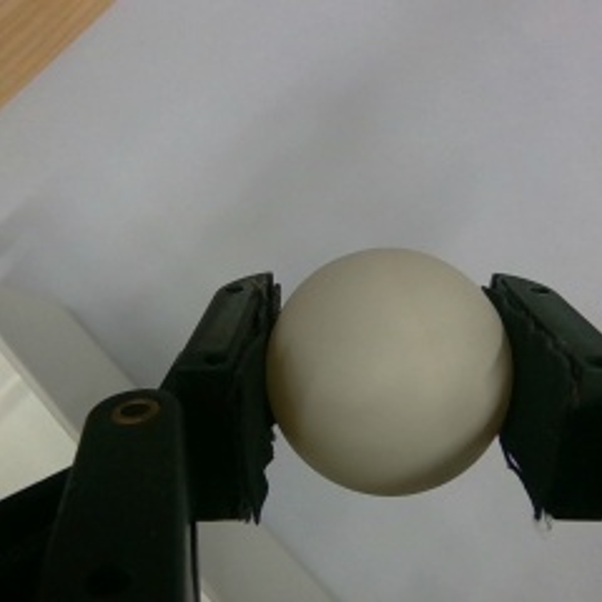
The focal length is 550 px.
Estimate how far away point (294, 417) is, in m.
0.086
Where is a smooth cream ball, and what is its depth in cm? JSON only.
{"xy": [387, 344], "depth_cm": 8.2}
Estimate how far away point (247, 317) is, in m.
0.092
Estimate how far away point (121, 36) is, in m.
0.292
